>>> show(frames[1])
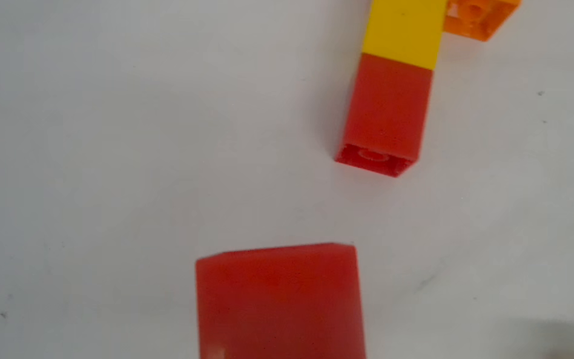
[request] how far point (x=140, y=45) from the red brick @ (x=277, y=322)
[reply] Approx. 17.1 cm.
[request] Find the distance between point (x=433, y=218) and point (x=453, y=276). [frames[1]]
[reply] Approx. 2.6 cm.
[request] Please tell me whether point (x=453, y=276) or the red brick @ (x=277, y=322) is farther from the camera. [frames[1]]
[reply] Point (x=453, y=276).
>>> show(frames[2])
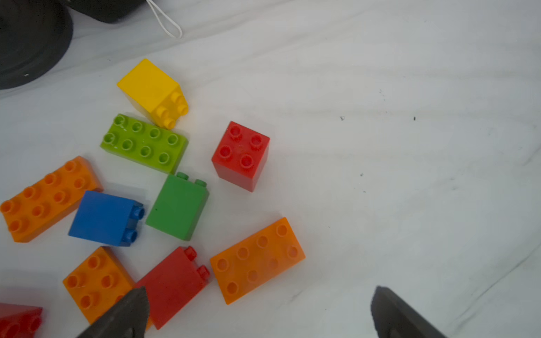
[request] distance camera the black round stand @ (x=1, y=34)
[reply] Approx. 19.9 cm.
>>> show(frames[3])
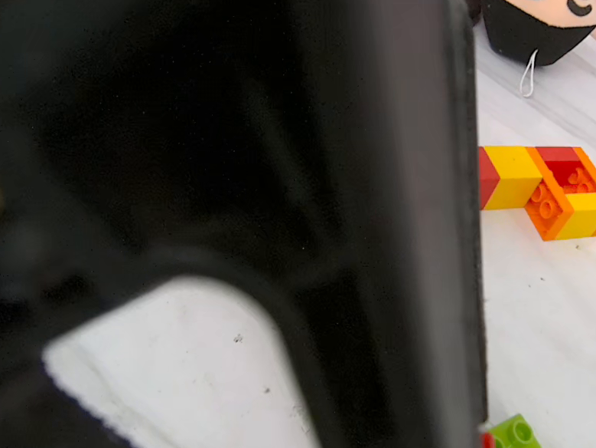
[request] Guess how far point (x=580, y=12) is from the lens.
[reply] Approx. 45.9 cm.
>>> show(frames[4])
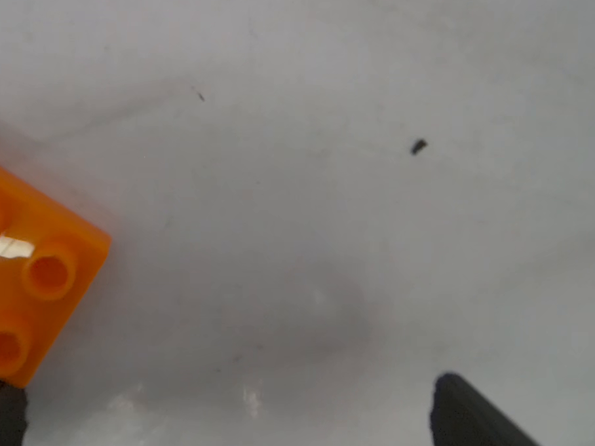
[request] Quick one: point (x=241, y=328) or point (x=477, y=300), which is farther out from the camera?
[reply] Point (x=477, y=300).
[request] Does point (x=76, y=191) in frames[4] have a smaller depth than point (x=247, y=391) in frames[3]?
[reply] Yes.
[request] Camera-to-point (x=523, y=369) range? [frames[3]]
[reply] Approx. 28.6 cm.
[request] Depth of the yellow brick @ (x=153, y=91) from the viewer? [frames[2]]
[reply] Approx. 17.8 cm.
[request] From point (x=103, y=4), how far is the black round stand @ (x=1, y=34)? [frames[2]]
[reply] Approx. 9.5 cm.
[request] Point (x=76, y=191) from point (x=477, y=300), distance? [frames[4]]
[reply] Approx. 10.5 cm.
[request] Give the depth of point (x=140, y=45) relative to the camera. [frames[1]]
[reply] Approx. 20.5 cm.
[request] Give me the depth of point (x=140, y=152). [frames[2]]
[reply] Approx. 18.2 cm.
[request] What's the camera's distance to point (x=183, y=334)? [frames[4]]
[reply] Approx. 10.4 cm.
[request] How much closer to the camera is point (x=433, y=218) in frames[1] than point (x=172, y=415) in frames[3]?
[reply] 5.8 cm.
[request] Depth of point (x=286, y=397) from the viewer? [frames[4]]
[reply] Approx. 11.7 cm.
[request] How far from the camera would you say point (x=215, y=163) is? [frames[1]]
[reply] Approx. 19.4 cm.
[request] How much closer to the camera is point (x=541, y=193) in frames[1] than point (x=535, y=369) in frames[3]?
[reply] 9.4 cm.
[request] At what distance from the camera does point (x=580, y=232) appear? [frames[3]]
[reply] Approx. 36.1 cm.
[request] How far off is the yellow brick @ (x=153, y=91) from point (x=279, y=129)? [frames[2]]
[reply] Approx. 10.6 cm.
